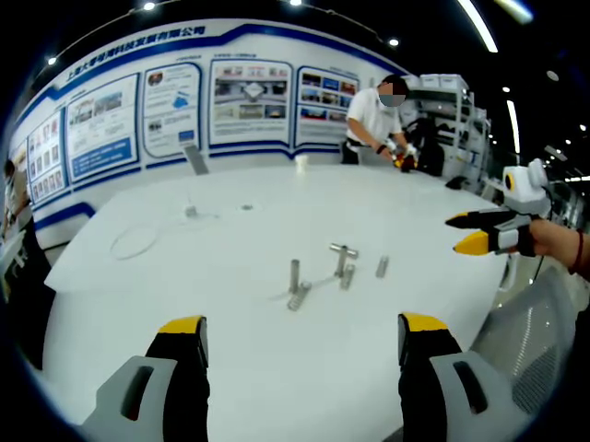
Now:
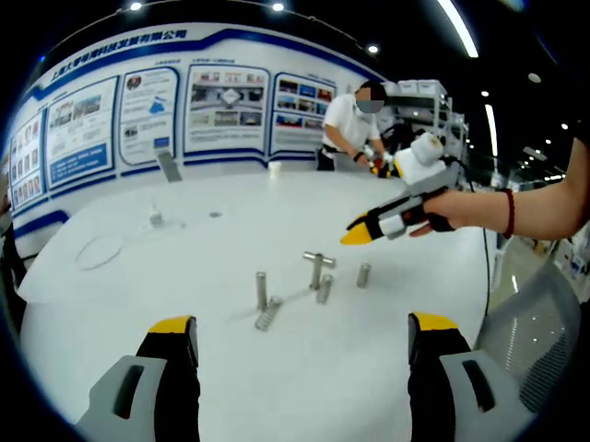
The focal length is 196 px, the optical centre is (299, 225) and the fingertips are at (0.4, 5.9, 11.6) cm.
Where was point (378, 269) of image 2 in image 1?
[396, 261]
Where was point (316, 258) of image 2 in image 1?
[341, 249]
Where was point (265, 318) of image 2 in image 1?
[296, 300]
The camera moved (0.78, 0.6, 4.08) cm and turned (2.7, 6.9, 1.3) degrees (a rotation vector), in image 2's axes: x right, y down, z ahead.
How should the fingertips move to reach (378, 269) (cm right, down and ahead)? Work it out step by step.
Same point in image 1: (396, 261)
Lens distortion: small
With the camera's turn undone = (396, 261) rotated by (-2.7, -6.9, -1.3) degrees = (370, 267)
Parallax in x = 370 - 378 = -8 px, too small to triangulate
Depth ≈ 33.5 cm
Right of the camera ≈ 14.6 cm
Down from the camera ≈ 8.1 cm
Offset = (right, down, depth) - fingertips = (14.6, 8.1, 33.5) - (0.4, 5.9, 11.6) = (14.2, 2.2, 21.9) cm
Between the fingers? no
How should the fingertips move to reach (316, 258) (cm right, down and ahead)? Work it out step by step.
Same point in image 1: (341, 249)
Lens distortion: small
With the camera's turn undone = (341, 249) rotated by (-2.7, -6.9, -1.3) degrees = (318, 257)
Parallax in x = 318 - 316 = 2 px, too small to triangulate
Depth ≈ 26.1 cm
Right of the camera = (x - centre x) * depth / focal length = (316 - 299) * 26.1 / 196 = 2.3 cm
Down from the camera = (y - centre y) * depth / focal length = (258 - 225) * 26.1 / 196 = 4.4 cm
Offset = (right, down, depth) - fingertips = (2.3, 4.4, 26.1) - (0.4, 5.9, 11.6) = (1.9, -1.5, 14.5) cm
Between the fingers? no
